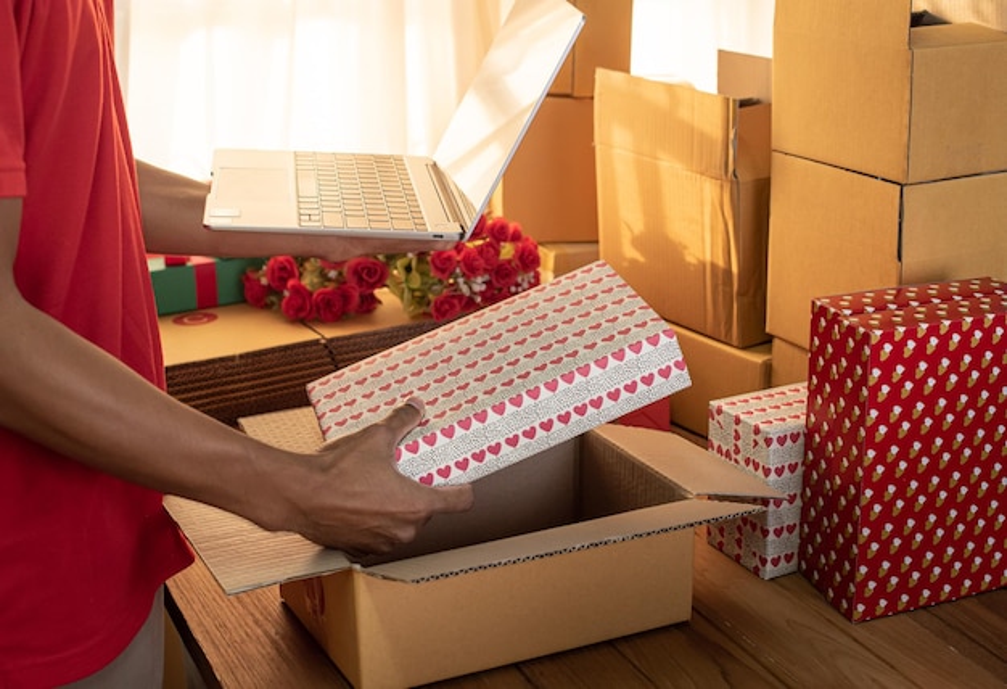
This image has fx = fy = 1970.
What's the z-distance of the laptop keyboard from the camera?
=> Depth: 5.4 feet.
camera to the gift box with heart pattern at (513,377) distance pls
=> I'd say 4.9 feet.
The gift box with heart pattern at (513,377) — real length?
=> I make the gift box with heart pattern at (513,377) about 0.9 feet.
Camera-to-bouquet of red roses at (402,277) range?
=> Its depth is about 7.0 feet.
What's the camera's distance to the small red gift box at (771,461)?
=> Depth: 5.4 feet.
